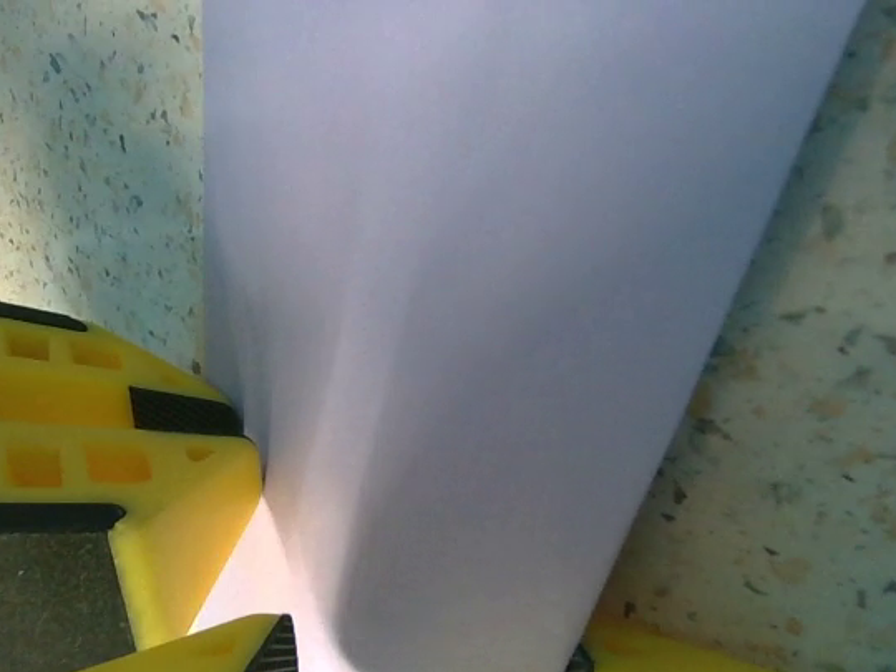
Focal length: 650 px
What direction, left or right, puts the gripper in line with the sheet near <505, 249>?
My answer: right.
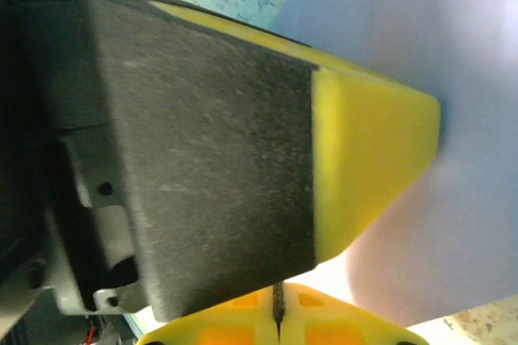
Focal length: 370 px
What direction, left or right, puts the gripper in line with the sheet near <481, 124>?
My answer: right.
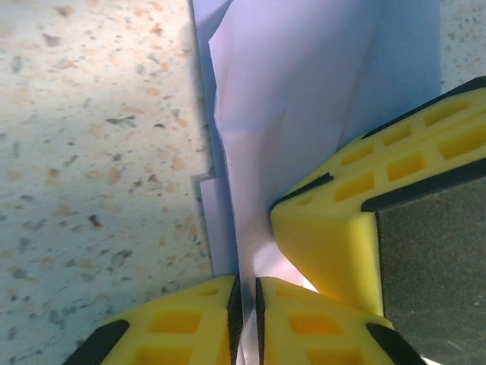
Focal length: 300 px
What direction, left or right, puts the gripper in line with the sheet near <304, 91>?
My answer: right.
